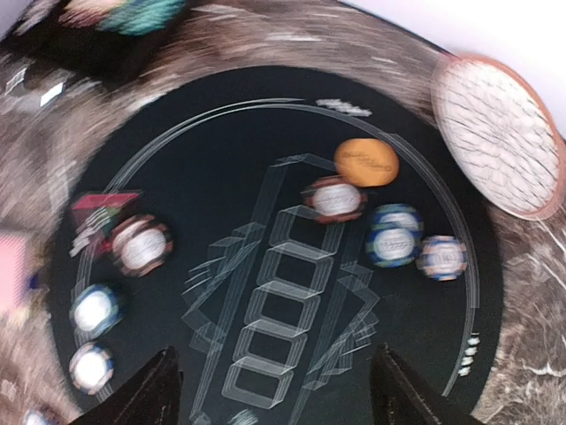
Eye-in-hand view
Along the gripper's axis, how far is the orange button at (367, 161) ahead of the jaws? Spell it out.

twenty-one centimetres

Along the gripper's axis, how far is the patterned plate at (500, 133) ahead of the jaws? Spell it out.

twenty-four centimetres

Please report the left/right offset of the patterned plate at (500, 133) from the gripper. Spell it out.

twenty-seven centimetres to the right

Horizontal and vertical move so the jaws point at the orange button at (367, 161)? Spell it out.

nine centimetres to the right, one centimetre up

